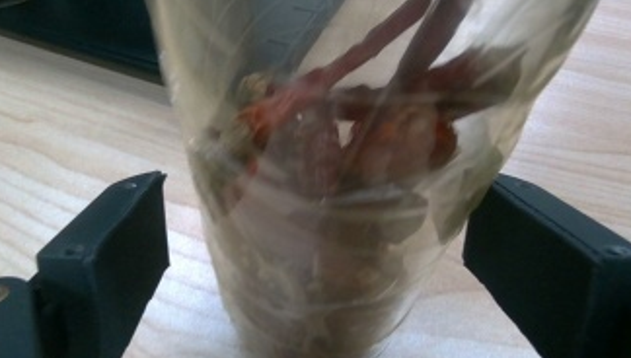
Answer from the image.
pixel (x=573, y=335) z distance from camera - 7.2 centimeters
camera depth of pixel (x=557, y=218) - 7.7 centimeters
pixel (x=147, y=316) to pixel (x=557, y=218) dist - 13.5 centimeters
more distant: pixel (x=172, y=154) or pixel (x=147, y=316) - pixel (x=172, y=154)
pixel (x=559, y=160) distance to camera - 20.9 centimeters
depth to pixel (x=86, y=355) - 6.7 centimeters
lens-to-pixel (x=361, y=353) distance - 13.4 centimeters
